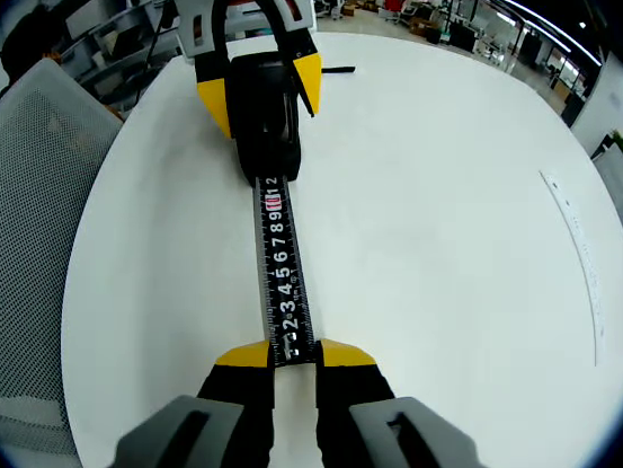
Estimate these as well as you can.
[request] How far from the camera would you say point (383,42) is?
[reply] 37.7 centimeters.
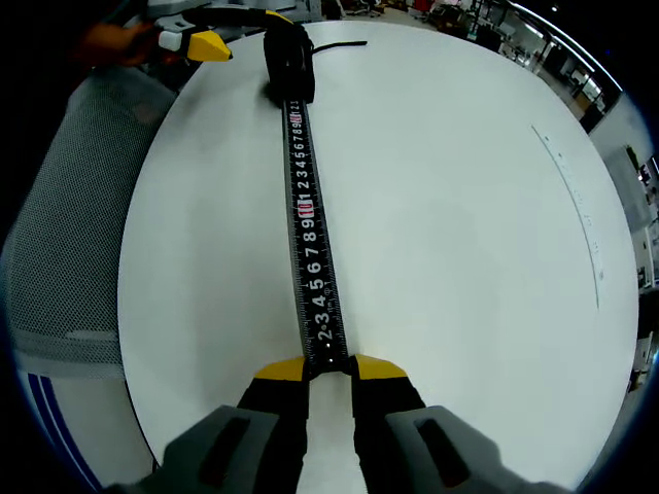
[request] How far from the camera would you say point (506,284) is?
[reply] 13.2 centimeters.
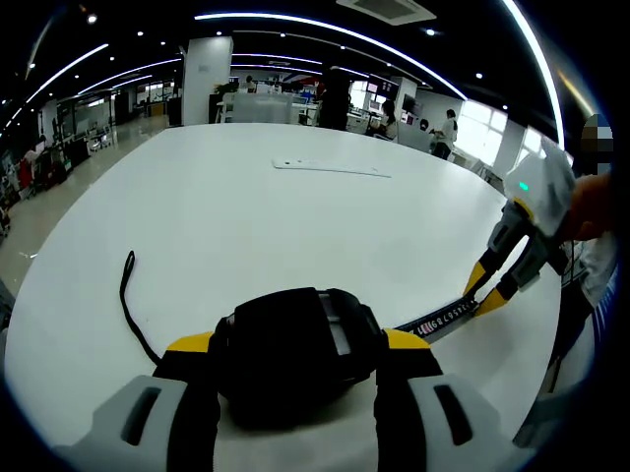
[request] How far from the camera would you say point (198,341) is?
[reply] 8.6 centimeters.
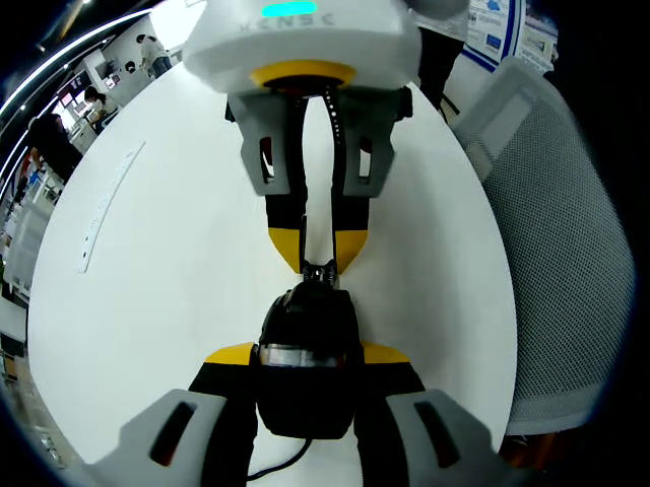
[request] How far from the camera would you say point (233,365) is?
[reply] 7.7 centimeters.
